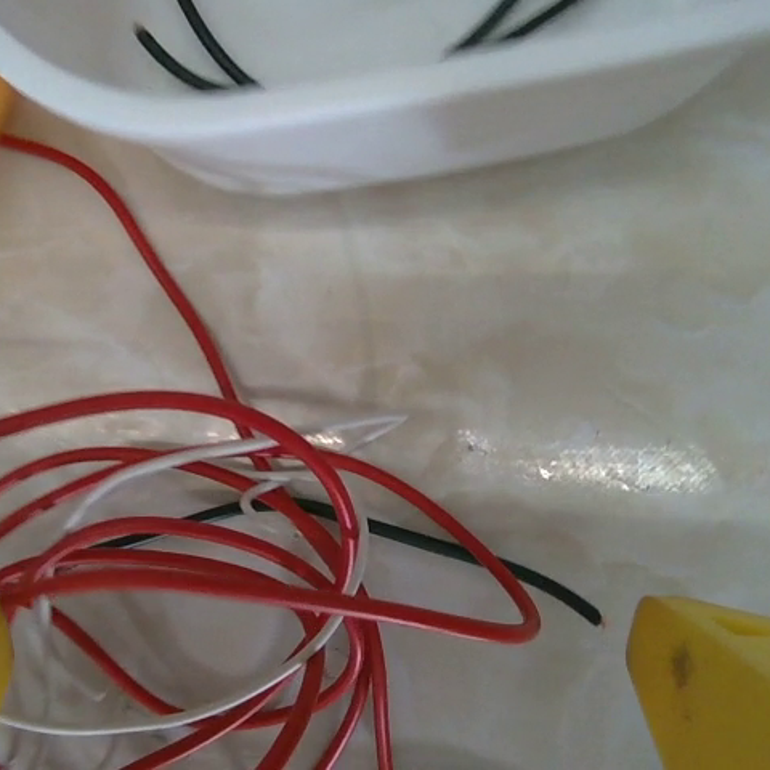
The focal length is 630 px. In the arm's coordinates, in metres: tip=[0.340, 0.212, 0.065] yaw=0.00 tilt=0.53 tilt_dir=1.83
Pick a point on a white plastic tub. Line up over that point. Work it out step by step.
White plastic tub: pixel (360, 105)
Spot straight below the gripper: (348, 566)
Error right in the picture ≈ 0.007 m
Error up in the picture ≈ 0.073 m
Picture right, in the arm's axes = (cos(yaw), sin(yaw)) = (cos(0.00), sin(0.00)) = (1.000, 0.000)
Picture up, in the arm's axes = (-sin(yaw), cos(yaw)) = (0.000, 1.000)
Move = error right × picture right + error up × picture up = 0.007 × (1.000, 0.000) + 0.073 × (0.000, 1.000) = (0.007, 0.073) m
Target = tip + move = (0.340, 0.212) + (0.007, 0.073) = (0.347, 0.285) m
Distance to move = √(0.007² + 0.073²) = 0.073 m
Lined up before moving (within 0.02 m)? 0.073 ≥ 0.02, so no
